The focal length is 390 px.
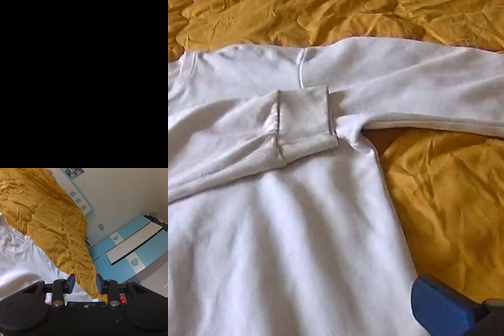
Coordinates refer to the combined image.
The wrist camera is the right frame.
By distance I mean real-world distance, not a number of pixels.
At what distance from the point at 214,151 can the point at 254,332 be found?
0.21 meters

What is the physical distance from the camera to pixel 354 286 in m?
0.25

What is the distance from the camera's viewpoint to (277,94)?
41.5 cm

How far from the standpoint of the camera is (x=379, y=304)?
23.7 centimetres

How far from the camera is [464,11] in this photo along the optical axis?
0.54m

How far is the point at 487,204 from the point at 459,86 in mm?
158

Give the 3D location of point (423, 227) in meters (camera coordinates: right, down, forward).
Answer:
(0.066, 0.043, 0.286)

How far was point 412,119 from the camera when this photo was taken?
0.35 meters

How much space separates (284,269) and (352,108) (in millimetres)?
190

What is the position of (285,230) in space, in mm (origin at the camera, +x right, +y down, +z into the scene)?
(-38, 47, 294)

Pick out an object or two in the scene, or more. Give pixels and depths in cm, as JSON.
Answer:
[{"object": "white long-sleeved shirt", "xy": [258, 217], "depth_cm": 31.0}]

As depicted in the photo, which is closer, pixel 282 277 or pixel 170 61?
pixel 282 277

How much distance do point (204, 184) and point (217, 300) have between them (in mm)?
126

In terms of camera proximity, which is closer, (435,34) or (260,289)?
(260,289)

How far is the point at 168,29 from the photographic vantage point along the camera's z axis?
0.64 m

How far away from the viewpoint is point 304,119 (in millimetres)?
383

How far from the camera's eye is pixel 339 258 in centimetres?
27.1
